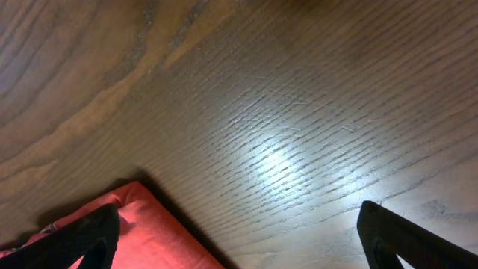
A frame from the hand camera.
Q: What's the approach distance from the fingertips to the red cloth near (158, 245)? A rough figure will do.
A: Around 7 centimetres to go.
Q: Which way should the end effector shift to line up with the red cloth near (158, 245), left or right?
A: I'm going with left.
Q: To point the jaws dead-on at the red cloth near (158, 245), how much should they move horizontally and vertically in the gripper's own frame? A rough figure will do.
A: Move the gripper 6 centimetres to the left and 9 centimetres down.
